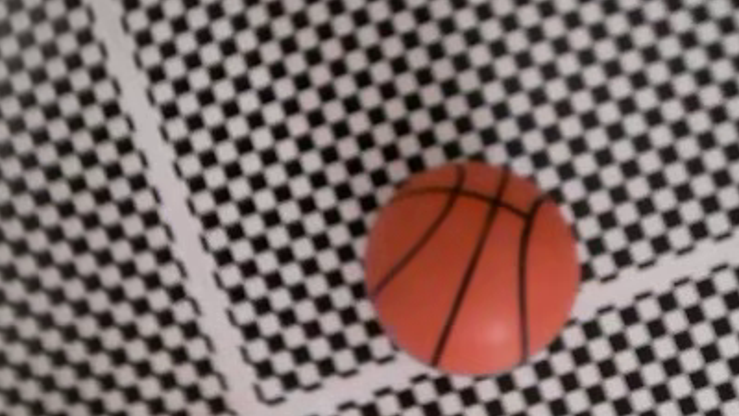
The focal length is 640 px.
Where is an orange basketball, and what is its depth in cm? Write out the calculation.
Location: (473, 252)
Edges: (377, 221), (565, 316)
Apparent size = √((565 − 377)² + (316 − 221)²) = 211 px
Actual size ≈ 5.5 cm
Depth = focal length × actual size / apparent size = 640 × 5.5 / 211 = 16.7 cm
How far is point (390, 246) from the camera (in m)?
0.170
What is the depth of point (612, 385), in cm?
20.8
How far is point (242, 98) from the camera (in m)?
0.221
